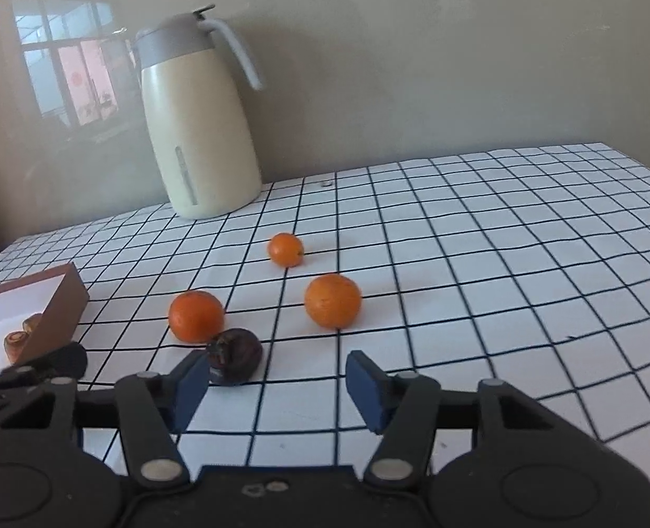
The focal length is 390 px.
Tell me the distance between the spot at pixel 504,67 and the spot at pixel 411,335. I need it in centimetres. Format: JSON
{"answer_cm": 47.0}
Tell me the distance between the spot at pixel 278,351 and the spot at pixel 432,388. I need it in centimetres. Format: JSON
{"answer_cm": 18.3}
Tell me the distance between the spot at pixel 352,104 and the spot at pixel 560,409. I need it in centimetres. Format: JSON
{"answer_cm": 47.9}
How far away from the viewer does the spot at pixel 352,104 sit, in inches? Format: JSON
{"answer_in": 20.9}
